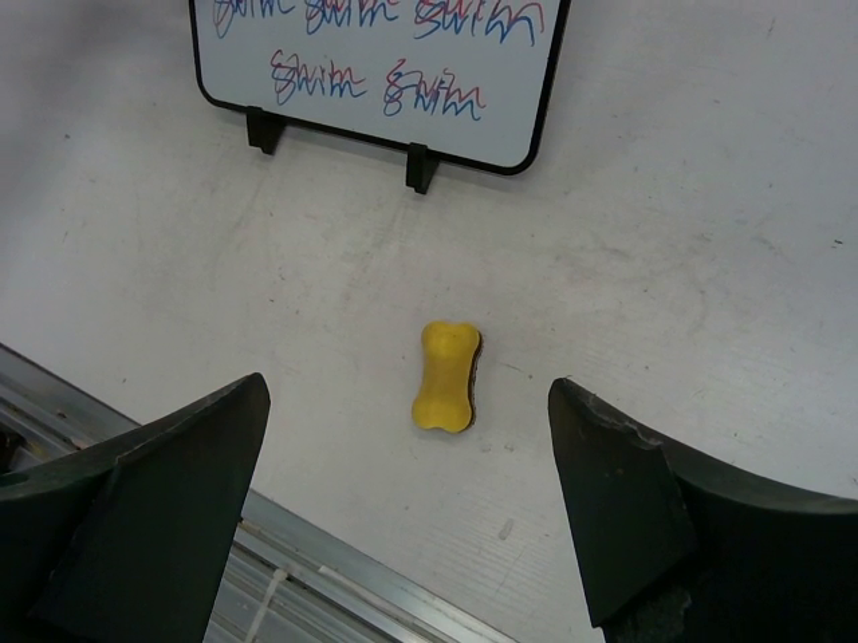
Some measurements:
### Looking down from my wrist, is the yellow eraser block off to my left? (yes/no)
No.

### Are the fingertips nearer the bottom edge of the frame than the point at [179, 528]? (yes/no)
No.

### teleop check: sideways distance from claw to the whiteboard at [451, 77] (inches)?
Right by 0.7 inches.

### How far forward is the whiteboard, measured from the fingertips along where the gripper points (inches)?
About 10.5 inches.

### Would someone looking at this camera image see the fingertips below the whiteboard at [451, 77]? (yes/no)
Yes.

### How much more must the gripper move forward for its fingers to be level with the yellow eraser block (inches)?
About 3.9 inches.

